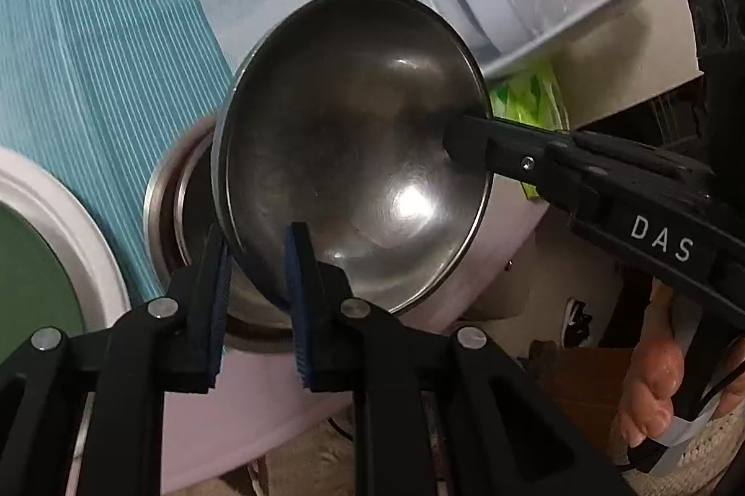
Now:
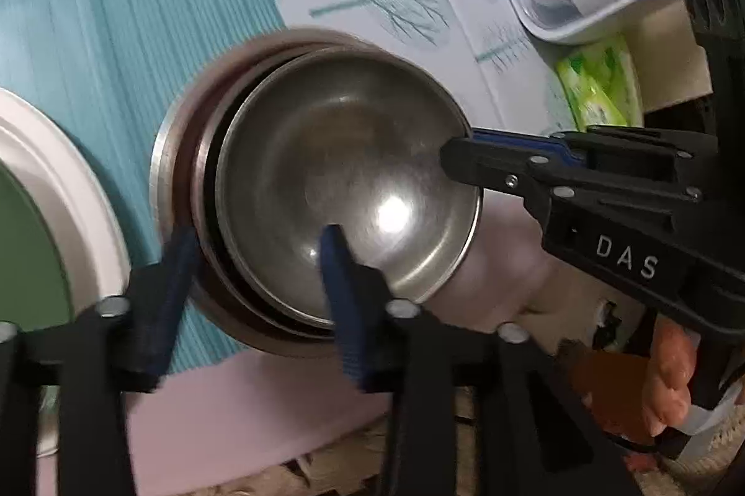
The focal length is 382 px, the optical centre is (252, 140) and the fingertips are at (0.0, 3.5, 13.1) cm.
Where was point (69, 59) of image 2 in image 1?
[64, 125]
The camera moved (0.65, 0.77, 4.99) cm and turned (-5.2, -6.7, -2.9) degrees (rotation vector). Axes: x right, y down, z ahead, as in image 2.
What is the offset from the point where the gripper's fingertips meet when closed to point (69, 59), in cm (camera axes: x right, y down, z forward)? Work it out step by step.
In image 1: (64, 125)
Lens distortion: large, but it mostly cancels out here
With the camera's turn undone = (64, 125) rotated by (5.2, 6.7, 2.9) degrees = (117, 84)
Parallax in x = 117 - 69 = 48 px
Pixels from centre = 117 - 252 = -135 px
Depth = (focal length * move right - pixels from centre * move ahead) / parallax = (382 * 0.65 - (-135) * 4.99) / 48 = (248.3 - (-673.65)) / 48 = 921.95 / 48 = 19.2 cm
Right of the camera: about -10.2 cm
Down from the camera: about -4.5 cm
From the fingertips = (right, down, depth) - fingertips = (-10.2, -4.5, 19.2) - (0.0, 3.5, 13.1) = (-10.2, -8.0, 6.1) cm
Between the fingers? no
